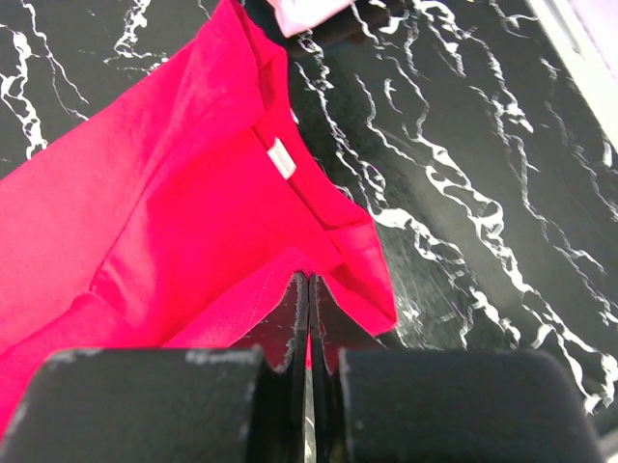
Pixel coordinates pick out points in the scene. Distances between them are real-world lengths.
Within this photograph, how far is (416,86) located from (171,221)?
0.223 metres

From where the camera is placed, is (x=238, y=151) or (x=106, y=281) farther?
(x=106, y=281)

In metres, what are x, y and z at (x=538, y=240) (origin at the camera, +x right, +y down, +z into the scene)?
(0.184, 0.004, 0.307)

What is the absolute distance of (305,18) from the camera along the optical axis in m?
0.269

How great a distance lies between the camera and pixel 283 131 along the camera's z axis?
0.293 m

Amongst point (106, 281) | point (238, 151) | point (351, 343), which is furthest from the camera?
point (106, 281)

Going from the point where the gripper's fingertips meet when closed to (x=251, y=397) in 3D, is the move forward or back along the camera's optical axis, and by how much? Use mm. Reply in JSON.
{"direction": "back", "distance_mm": 113}

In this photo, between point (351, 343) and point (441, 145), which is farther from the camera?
point (441, 145)

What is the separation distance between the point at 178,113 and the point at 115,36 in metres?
0.089

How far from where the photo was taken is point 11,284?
31.6 centimetres

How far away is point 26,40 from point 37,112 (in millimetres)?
57

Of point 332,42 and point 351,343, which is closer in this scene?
point 351,343

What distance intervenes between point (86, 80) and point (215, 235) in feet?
0.544

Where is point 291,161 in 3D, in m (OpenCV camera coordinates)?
(-0.017, -0.057, 0.293)

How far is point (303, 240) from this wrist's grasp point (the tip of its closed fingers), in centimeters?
15.7

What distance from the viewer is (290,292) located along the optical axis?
12.2 centimetres

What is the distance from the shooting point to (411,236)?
309 millimetres

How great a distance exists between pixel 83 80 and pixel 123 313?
0.637ft

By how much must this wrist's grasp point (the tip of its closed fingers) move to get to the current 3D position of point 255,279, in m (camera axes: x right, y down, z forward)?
(-0.045, 0.016, 0.157)

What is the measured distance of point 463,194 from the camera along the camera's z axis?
0.305 m

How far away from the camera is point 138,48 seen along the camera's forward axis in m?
0.302

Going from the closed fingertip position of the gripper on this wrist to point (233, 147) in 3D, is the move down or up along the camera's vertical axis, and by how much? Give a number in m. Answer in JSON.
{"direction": "up", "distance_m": 0.087}

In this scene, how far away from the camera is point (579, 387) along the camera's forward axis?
0.316 meters

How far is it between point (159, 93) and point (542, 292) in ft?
1.149

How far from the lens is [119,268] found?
1.018 ft

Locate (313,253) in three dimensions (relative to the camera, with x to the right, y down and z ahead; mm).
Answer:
(0, 14, 305)

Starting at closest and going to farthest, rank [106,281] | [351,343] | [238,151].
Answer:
1. [351,343]
2. [238,151]
3. [106,281]
